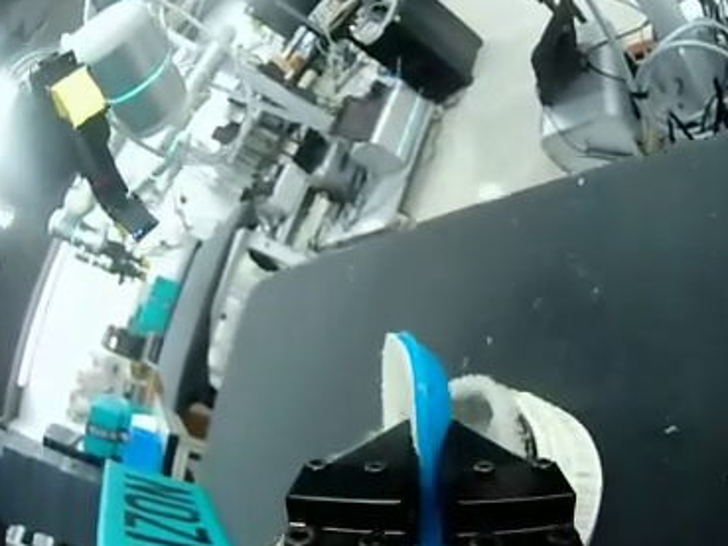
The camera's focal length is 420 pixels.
In this photo, of pixel (131, 377) and the insole @ (419, 385), the more distant one is pixel (131, 377).
The distance separating pixel (509, 205) and the insole @ (419, 385) is roughly 0.17 m.
In this photo, of pixel (267, 73) and pixel (527, 109), the more distant one is pixel (267, 73).
The z-distance from the camera to pixel (360, 229) is 2.08 m.
Pixel (509, 205) sits 0.25 m from the camera.
From where the picture was taken, pixel (117, 385) is about 3.76 m away.
